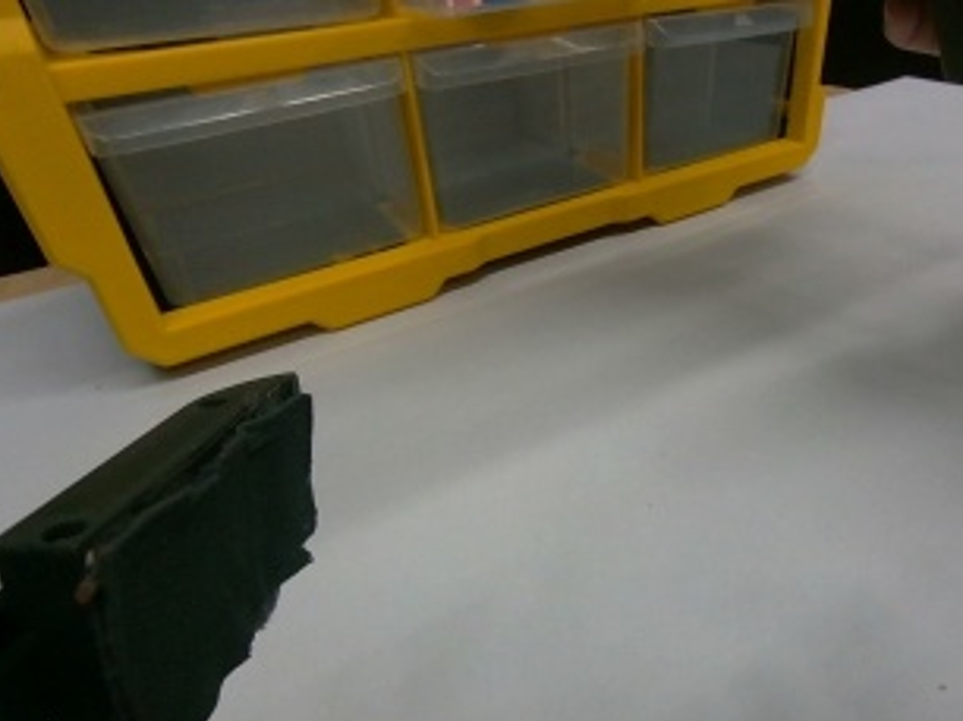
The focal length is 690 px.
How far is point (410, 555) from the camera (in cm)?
20.2
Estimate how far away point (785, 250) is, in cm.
35.8
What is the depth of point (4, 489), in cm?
23.1
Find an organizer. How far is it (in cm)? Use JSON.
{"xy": [269, 177], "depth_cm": 27.5}
